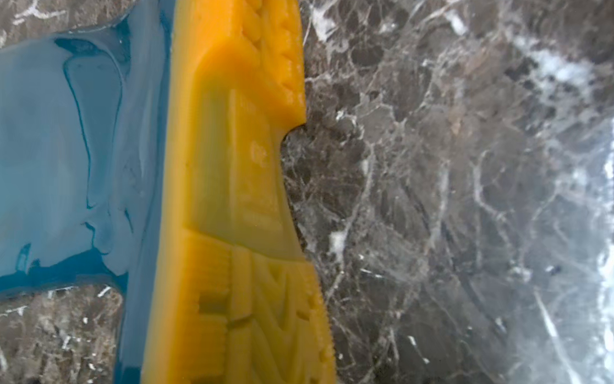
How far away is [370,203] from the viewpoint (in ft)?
0.52

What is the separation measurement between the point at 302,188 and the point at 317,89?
43 mm

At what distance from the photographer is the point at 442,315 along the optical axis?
0.479 ft

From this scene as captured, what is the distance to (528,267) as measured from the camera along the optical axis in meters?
0.14

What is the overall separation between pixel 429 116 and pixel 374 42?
0.129ft

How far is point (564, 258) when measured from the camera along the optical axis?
13.9 centimetres

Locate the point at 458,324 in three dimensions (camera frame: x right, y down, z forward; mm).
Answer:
(51, 43, 144)

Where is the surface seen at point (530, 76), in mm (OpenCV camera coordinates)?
(77, -39, 150)

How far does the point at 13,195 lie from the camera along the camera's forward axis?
194mm

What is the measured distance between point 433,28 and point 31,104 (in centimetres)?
21.8

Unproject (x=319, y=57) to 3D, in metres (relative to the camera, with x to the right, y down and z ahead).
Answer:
(0.004, -0.058, 0.176)

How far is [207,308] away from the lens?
3.43 inches

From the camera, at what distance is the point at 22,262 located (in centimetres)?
18.5

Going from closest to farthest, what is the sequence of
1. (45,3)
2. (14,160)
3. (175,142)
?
(175,142) → (14,160) → (45,3)

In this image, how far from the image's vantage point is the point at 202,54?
0.370 ft

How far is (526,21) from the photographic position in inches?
6.05

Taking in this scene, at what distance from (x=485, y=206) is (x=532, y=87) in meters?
0.04

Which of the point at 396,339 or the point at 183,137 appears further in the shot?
the point at 396,339

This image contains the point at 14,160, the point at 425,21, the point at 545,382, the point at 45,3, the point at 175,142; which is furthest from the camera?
the point at 45,3

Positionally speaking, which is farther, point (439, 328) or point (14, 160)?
point (14, 160)

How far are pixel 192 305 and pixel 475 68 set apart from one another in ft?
0.44

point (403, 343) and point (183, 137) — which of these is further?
point (403, 343)

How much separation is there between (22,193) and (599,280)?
10.46 inches
